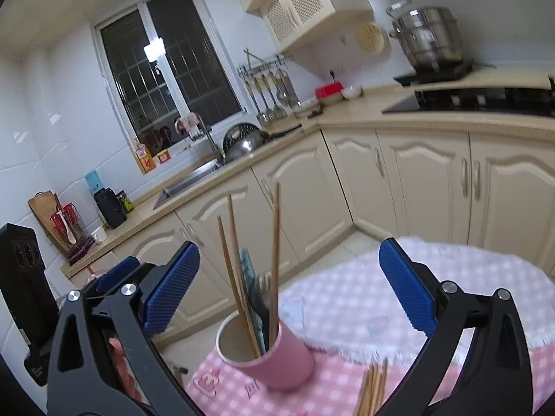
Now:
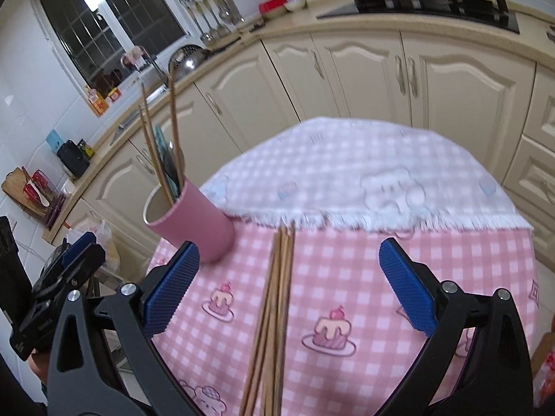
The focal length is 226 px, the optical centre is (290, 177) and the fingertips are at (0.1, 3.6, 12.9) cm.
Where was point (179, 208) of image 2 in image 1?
[272, 355]
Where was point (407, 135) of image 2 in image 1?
[493, 262]
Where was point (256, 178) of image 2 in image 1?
[340, 307]
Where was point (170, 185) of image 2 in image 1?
[254, 320]
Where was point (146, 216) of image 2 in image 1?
[219, 345]
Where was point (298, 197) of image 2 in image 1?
[390, 334]
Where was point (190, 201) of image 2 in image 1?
[281, 346]
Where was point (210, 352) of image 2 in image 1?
out of view
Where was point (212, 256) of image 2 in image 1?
[286, 386]
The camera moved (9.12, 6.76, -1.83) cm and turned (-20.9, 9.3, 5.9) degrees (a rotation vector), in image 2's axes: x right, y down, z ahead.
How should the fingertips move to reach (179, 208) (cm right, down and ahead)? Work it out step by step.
Same point in image 1: (272, 355)
Lens distortion: too large to triangulate
Depth ≈ 22.8 cm
Right of the camera ≈ -12.4 cm
Down from the camera ≈ 3.4 cm
From the fingertips = (right, down, depth) - fingertips = (-12.4, 3.4, 22.8) - (0.1, 3.6, 12.9) = (-12.5, -0.2, 9.9) cm
If I closed now, would that point be between the fingertips? no
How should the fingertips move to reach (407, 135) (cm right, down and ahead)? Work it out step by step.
Same point in image 1: (493, 262)
Lens distortion: too large to triangulate
Depth ≈ 29.7 cm
Right of the camera ≈ 17.3 cm
Down from the camera ≈ -6.2 cm
From the fingertips = (right, down, depth) - fingertips = (17.3, -6.2, 29.7) - (0.1, 3.6, 12.9) = (17.2, -9.8, 16.8) cm
If I closed now, would that point be between the fingertips? no
